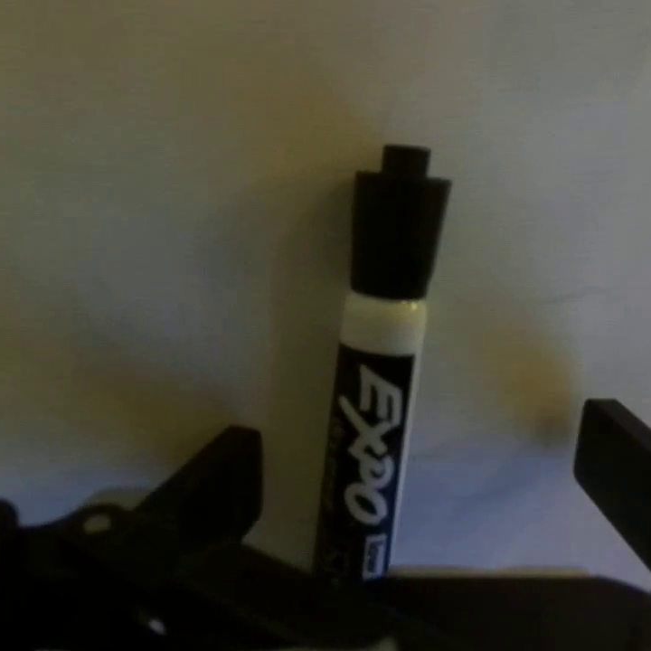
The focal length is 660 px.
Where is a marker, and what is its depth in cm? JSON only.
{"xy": [399, 197], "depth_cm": 11.8}
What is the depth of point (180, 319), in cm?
13.6
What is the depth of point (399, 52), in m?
0.129
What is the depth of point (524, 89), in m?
0.137
